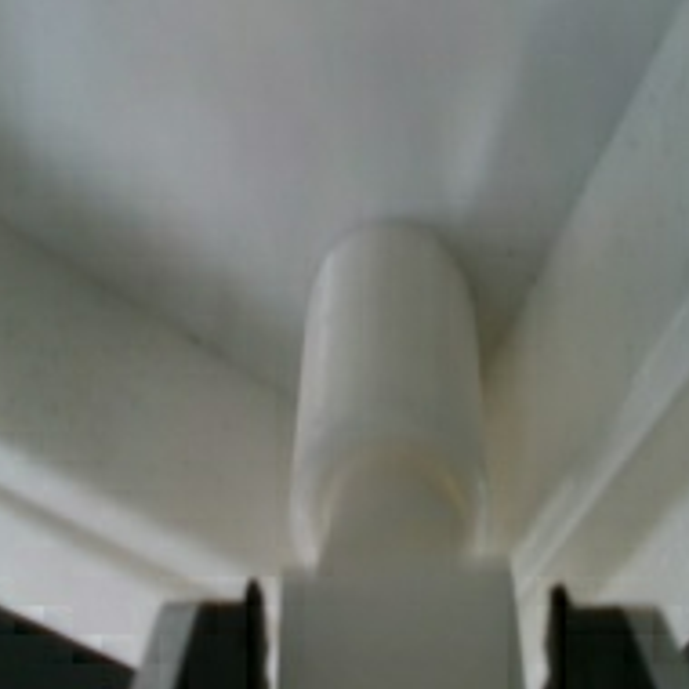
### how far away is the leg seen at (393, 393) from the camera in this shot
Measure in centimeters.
Around 9 centimeters

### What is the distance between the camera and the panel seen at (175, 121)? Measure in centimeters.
Around 10 centimeters

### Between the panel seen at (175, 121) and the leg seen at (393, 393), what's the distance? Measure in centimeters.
Around 5 centimeters

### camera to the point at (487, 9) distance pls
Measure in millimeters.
Around 87 millimeters

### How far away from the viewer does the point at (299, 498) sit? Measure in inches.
Around 4 inches

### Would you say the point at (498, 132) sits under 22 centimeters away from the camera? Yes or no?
Yes

